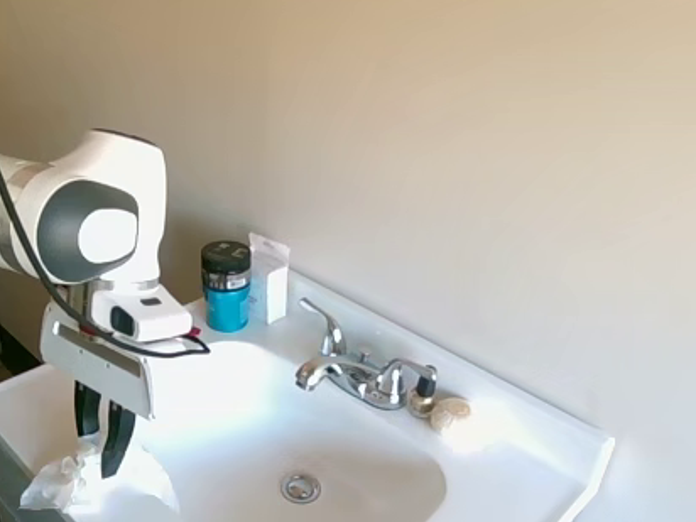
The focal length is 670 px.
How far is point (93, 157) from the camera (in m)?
0.56
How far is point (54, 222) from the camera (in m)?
0.51
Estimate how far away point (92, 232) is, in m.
0.53
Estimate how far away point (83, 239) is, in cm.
52.9
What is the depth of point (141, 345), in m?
0.61
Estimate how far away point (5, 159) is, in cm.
55.5
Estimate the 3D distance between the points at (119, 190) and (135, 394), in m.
0.19
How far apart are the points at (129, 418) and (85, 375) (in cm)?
6.4
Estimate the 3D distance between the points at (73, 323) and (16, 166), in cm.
19.0
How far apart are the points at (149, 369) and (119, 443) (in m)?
0.12
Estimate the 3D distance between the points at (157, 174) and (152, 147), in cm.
2.4
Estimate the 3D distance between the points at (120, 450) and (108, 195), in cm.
27.8
